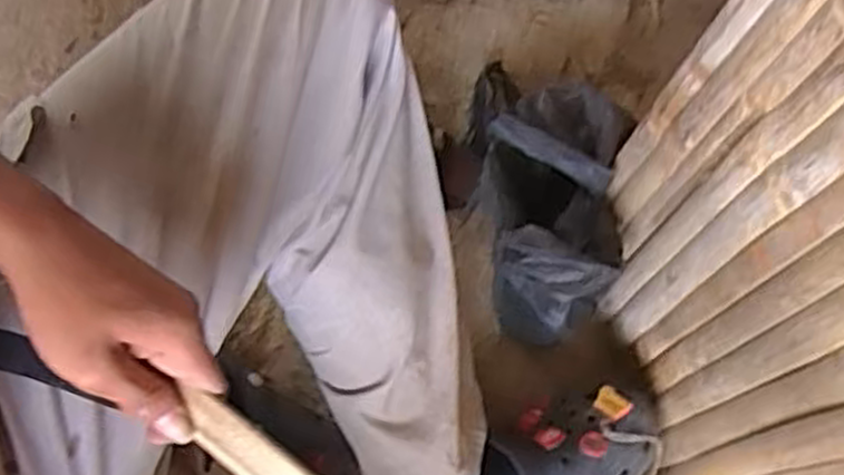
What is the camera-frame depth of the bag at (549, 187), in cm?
76.9
